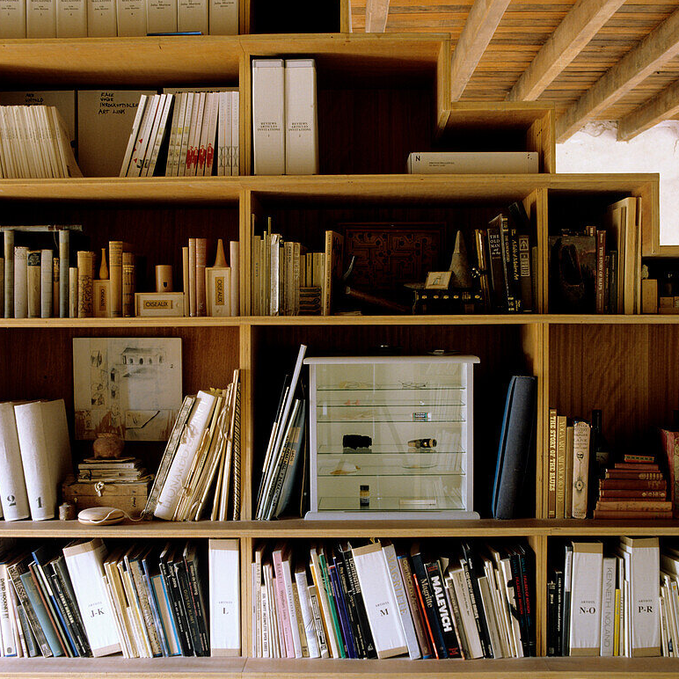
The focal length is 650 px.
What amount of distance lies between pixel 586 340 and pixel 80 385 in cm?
151

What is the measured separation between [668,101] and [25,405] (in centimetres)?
351

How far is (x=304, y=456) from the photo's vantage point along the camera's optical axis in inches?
69.2

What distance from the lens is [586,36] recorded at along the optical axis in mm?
2389

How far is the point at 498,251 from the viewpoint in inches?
67.9

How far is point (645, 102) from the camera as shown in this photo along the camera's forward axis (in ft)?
12.7

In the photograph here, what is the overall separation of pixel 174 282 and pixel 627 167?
12.3ft

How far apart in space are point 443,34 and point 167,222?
954mm

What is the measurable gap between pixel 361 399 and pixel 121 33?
1.15 meters

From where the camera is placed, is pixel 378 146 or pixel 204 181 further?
pixel 378 146

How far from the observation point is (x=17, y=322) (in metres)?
1.67

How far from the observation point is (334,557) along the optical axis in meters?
1.72

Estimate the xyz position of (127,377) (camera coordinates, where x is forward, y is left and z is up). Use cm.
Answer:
(195, 63, -11)

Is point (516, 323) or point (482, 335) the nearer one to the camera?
point (516, 323)

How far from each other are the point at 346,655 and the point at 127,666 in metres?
0.56

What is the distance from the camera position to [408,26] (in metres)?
2.66

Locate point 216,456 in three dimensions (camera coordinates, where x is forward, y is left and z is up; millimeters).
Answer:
(1740, 323, -310)

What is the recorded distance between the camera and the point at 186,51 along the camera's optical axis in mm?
1661

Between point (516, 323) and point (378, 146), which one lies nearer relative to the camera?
point (516, 323)

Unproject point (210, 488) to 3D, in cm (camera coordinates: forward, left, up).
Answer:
(176, 34, -40)

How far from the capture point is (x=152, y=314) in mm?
1734
